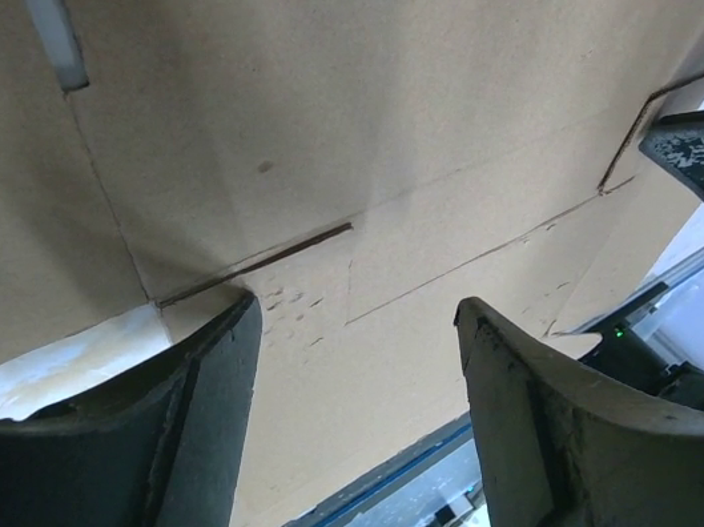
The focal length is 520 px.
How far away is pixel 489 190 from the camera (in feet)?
0.61

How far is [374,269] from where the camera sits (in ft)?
0.59

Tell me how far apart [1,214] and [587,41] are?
0.16 m

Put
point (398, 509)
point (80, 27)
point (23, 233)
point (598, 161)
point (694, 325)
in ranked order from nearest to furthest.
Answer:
point (80, 27) → point (23, 233) → point (598, 161) → point (398, 509) → point (694, 325)

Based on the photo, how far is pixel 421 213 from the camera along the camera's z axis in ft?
0.56

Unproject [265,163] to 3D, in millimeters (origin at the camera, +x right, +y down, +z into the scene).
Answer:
(-20, -23, 118)

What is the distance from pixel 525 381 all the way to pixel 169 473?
6.1 cm

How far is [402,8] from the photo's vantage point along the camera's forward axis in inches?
4.22

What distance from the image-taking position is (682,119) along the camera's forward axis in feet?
0.69

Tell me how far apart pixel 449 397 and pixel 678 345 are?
0.65 m

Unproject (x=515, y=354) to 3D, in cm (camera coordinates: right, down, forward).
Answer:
(3.2, 1.8, 10.1)

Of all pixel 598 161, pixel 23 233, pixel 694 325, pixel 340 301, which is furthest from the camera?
pixel 694 325

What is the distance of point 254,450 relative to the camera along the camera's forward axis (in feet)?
0.79

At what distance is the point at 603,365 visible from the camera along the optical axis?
0.52 m

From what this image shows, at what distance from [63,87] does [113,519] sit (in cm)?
6.5

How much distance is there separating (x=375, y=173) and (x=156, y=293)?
0.214 feet

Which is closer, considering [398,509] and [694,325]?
[398,509]

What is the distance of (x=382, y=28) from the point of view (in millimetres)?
109

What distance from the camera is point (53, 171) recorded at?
9.2cm

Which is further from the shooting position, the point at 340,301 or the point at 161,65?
the point at 340,301

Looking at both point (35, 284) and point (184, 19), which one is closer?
point (184, 19)

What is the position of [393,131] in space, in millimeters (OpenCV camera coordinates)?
(11, -35, 134)

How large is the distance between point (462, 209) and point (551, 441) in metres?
0.12
